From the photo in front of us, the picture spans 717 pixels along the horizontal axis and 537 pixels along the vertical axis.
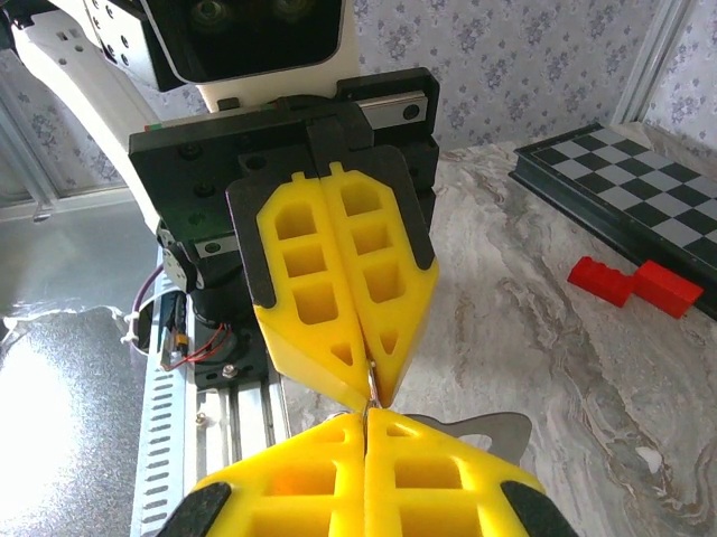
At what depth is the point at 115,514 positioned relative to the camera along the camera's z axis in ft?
1.13

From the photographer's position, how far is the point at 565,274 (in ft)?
1.71

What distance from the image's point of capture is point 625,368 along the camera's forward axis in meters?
0.43

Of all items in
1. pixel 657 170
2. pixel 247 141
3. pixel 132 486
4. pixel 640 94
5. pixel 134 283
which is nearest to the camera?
pixel 247 141

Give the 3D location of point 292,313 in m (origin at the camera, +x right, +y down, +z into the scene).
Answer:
(-0.017, 0.011, 0.112)

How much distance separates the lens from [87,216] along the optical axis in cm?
62.2

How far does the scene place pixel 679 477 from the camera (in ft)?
1.16

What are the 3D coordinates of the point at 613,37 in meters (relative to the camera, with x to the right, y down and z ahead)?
(0.430, -0.394, 0.735)

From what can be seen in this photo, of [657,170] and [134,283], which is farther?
[657,170]

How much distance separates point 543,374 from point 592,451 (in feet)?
0.26

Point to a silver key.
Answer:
[493,430]

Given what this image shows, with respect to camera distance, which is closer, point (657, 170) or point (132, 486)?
point (132, 486)

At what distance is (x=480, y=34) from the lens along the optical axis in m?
0.67

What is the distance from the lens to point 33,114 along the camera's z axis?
1.937 ft

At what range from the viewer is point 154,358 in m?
0.45

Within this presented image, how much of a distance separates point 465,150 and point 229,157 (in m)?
0.65

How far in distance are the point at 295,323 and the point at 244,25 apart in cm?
7.5

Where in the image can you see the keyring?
[369, 388]

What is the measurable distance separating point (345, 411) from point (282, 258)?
1.044ft
